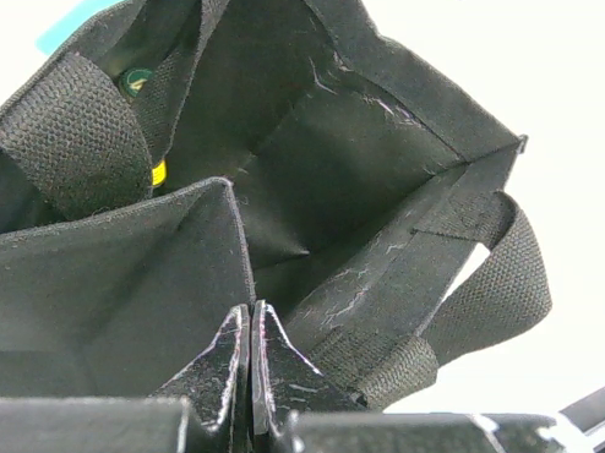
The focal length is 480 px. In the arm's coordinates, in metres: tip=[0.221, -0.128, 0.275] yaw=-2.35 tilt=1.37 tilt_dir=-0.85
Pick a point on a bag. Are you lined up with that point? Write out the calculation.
Bag: at (223, 146)
Spot straight below the gripper: (139, 433)
Gap right in the image ≈ 0.023 m
Gap up in the image ≈ 0.182 m
Image right, in the arm's axes = (cos(yaw), sin(yaw)) = (cos(-2.35), sin(-2.35)) = (-0.703, -0.711)
Image up, in the arm's axes = (-sin(yaw), cos(yaw)) = (0.711, -0.703)
Move = gap right × image right + gap up × image up = 0.023 × (-0.703, -0.711) + 0.182 × (0.711, -0.703) = (0.113, -0.144) m
Target = tip + move = (0.221, -0.128) + (0.113, -0.144) = (0.334, -0.272) m
Distance to move = √(0.113² + (-0.144)²) = 0.183 m
Lined up (within 0.02 m)? 0.183 ≥ 0.02, so no
